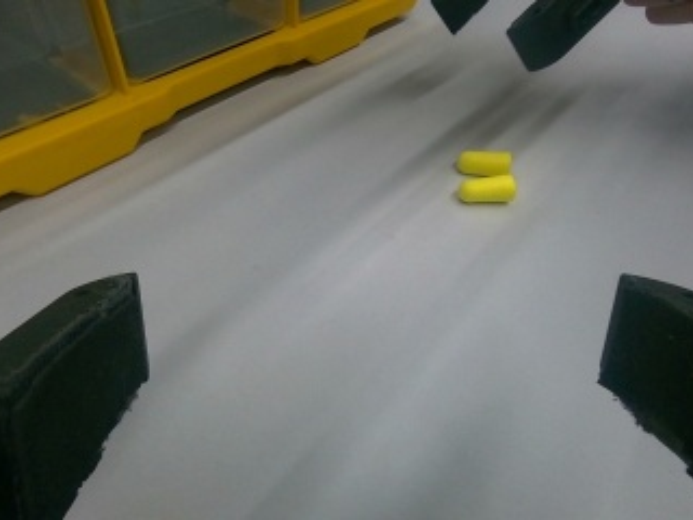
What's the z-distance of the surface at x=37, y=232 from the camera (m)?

I'd estimate 0.195 m.

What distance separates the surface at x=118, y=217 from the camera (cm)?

Depth: 20.4 cm.

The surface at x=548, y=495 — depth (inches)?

Roughly 5.4 in from the viewpoint.

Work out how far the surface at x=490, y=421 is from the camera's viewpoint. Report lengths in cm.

That's 15.1 cm.

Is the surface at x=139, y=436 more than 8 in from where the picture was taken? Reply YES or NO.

NO.

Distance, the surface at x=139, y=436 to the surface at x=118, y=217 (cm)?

Best guess: 10.4 cm.

